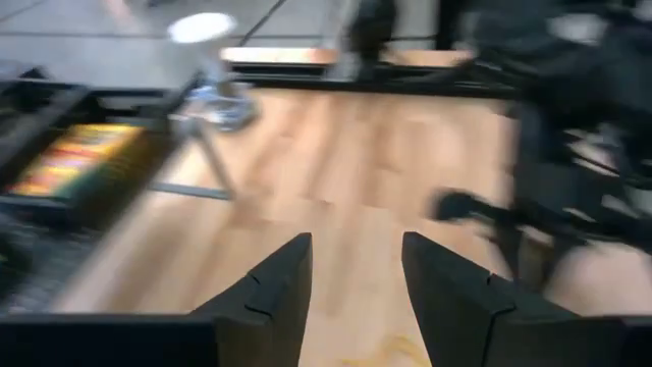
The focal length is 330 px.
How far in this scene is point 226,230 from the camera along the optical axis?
17.41 inches

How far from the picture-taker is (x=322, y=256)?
0.400m

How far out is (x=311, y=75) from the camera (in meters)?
0.670

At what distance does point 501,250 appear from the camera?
286 millimetres

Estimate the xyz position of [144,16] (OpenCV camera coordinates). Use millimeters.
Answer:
(-1830, -1688, 3242)

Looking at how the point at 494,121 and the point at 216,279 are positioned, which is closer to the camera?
the point at 216,279

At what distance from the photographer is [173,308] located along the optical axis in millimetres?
374

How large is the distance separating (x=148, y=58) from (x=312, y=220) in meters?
2.809

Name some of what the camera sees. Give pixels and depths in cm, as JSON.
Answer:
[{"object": "yellow-and-green crayon box", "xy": [70, 162], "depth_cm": 29.6}]

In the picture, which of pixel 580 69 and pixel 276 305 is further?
pixel 580 69

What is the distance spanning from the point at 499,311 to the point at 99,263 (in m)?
0.501

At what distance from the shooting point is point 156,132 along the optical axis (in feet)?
1.026

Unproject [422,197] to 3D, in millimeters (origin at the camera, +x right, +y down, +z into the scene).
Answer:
(127, 14, 447)

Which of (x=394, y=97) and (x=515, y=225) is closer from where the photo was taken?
(x=515, y=225)

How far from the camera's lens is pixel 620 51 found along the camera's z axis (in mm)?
229

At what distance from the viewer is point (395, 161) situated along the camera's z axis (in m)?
0.500

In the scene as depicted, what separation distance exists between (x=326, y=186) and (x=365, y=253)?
0.409 ft

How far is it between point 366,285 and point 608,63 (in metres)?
0.287
